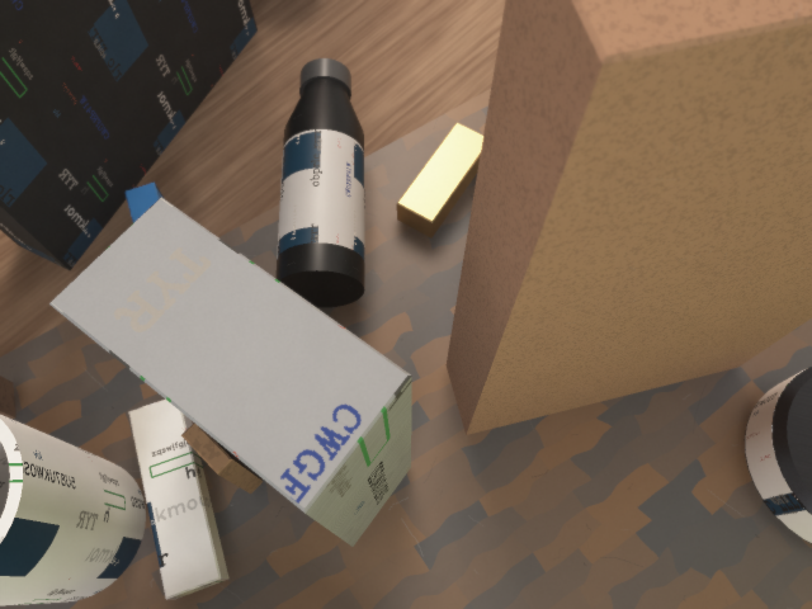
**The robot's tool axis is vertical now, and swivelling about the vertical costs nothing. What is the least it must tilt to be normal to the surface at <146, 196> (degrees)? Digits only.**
0

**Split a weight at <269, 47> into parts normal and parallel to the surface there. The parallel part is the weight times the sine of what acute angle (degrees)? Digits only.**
0

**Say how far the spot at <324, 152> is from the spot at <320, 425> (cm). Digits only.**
19.8

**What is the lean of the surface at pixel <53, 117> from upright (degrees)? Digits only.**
0

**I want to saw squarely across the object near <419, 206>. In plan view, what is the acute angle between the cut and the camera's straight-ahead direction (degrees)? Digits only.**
58

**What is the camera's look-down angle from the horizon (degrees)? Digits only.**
66

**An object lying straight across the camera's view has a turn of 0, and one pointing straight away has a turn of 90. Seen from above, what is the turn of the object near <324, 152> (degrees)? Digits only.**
88

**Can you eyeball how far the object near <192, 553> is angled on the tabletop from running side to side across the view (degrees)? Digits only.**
70

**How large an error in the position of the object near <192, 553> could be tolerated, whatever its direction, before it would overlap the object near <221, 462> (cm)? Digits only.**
0.8

